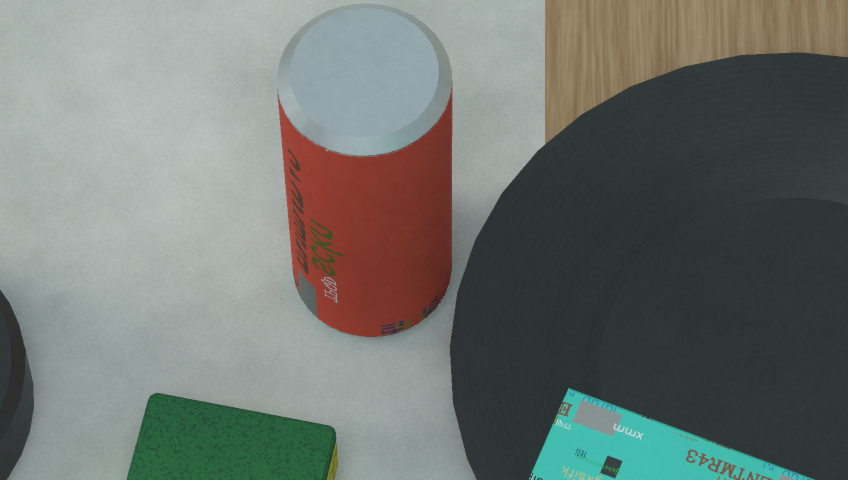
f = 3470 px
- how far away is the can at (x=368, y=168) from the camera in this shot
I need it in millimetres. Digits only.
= 1045
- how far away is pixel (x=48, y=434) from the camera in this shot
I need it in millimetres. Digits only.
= 1139
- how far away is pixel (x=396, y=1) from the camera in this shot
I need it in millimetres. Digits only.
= 1214
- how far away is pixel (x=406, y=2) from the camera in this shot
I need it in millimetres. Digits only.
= 1214
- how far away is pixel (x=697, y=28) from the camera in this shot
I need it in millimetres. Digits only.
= 1207
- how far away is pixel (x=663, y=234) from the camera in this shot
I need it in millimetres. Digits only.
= 1165
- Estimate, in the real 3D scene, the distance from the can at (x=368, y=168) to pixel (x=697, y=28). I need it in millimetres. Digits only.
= 204
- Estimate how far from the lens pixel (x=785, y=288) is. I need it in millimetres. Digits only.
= 1156
